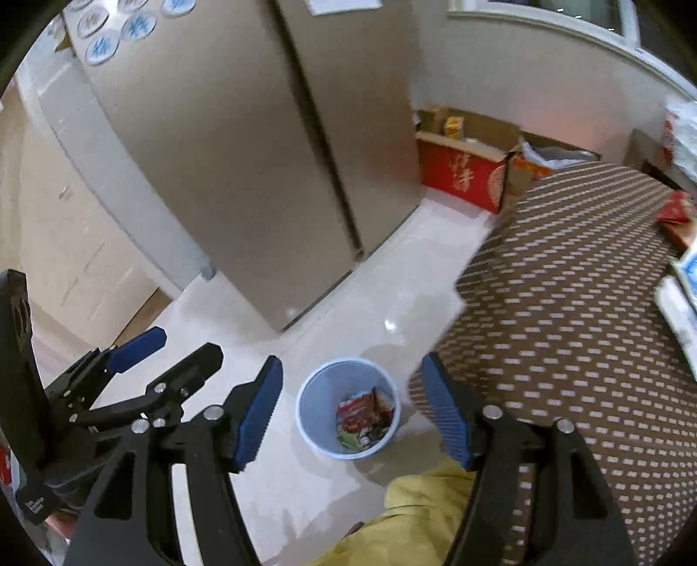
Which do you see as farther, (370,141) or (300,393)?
(370,141)

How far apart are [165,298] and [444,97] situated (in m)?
1.977

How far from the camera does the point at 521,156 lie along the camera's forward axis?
794 mm

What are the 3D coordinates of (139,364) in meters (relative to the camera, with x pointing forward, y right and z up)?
(1.119, -1.184, -0.411)

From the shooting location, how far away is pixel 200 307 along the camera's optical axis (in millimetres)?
1224

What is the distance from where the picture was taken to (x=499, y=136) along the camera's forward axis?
96.1 cm

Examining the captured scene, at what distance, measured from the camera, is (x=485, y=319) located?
0.158 meters

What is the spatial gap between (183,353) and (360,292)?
0.890 m

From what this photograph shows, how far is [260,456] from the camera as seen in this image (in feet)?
2.469

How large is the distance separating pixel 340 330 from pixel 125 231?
44.44 inches

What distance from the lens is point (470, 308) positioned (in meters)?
0.188

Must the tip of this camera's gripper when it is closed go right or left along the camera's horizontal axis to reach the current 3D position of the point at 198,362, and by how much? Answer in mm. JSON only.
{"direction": "left", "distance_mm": 86}

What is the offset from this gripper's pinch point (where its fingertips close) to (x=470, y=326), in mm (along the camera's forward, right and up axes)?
(46, 84, 11)

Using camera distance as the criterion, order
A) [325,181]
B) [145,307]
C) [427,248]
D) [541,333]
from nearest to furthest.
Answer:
1. [541,333]
2. [325,181]
3. [427,248]
4. [145,307]

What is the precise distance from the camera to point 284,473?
0.708 meters

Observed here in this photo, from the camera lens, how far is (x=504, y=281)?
15.9 centimetres

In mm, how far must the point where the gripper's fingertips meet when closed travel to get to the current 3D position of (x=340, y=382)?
631

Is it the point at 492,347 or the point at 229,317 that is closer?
the point at 492,347

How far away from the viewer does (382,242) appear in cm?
115.3

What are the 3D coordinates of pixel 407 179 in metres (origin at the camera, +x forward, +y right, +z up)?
(1.069, 0.250, 0.481)

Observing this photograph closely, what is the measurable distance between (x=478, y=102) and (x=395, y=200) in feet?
2.216

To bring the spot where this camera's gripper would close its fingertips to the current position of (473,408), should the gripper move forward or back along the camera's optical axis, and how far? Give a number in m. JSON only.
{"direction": "back", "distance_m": 0.053}

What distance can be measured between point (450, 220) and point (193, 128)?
108.6cm

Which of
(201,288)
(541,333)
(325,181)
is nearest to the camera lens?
(541,333)

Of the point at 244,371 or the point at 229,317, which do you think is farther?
the point at 229,317

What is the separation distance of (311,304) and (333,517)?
2.601ft

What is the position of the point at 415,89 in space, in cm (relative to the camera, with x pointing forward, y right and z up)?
(109.1, 34.5, 106.5)
